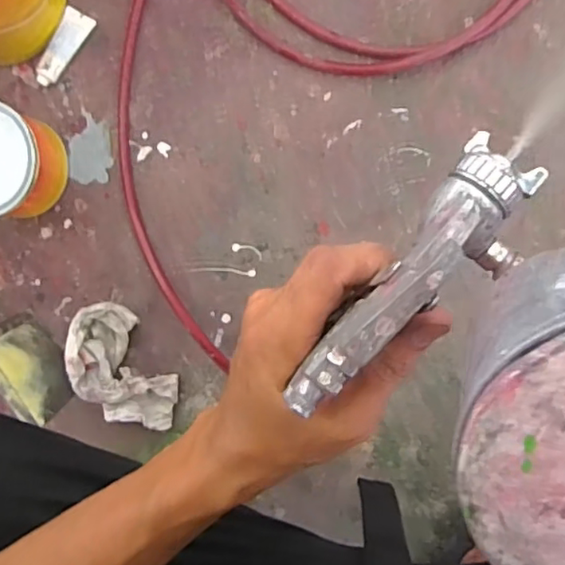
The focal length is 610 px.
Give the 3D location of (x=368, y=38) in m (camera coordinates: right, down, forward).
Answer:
(0.094, -0.266, 0.671)

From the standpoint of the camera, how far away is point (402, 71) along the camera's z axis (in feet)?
2.186

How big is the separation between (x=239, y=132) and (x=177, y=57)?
0.365 feet

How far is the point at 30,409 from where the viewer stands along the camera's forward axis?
0.754m

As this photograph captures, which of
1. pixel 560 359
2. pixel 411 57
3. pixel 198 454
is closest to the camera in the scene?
pixel 560 359

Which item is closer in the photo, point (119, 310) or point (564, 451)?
point (564, 451)

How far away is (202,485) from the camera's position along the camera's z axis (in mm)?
303

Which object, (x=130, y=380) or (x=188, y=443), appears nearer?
(x=188, y=443)

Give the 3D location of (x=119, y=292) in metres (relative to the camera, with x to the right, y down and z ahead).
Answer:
(-0.196, 0.013, 0.728)

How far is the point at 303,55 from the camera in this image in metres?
0.675

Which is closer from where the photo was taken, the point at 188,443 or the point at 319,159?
the point at 188,443

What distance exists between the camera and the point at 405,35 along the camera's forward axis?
0.669m

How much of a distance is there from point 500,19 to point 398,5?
10.7 centimetres

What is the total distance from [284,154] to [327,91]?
8.3 centimetres

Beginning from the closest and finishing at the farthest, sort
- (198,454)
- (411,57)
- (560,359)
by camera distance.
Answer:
(560,359)
(198,454)
(411,57)

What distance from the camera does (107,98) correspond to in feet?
2.315

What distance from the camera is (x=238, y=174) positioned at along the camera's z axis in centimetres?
69.6

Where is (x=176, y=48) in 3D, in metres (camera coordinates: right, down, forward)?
(-0.121, -0.267, 0.694)

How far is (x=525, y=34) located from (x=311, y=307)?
0.527 metres

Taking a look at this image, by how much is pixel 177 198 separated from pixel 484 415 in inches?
23.88

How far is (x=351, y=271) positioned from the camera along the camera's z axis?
0.258 m

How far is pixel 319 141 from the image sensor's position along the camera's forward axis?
0.684 meters

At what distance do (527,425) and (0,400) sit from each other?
2.498ft
